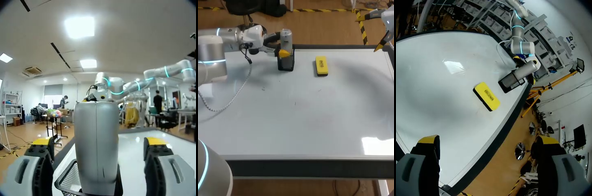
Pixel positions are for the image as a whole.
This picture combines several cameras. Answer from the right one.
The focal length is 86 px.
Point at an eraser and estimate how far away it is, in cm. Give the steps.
Pixel: (487, 96)
Opposite edges: (477, 84), (496, 109)
Span in pixels = sqrt((496 - 477)**2 + (109 - 84)**2) = 31 px
Physical span ~ 11.3 cm
Depth = focal length * physical span / span in pixels = 86 * 11.3 / 31 = 31.3 cm
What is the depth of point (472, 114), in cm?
27.4
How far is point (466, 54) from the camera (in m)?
0.365
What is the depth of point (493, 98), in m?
0.322
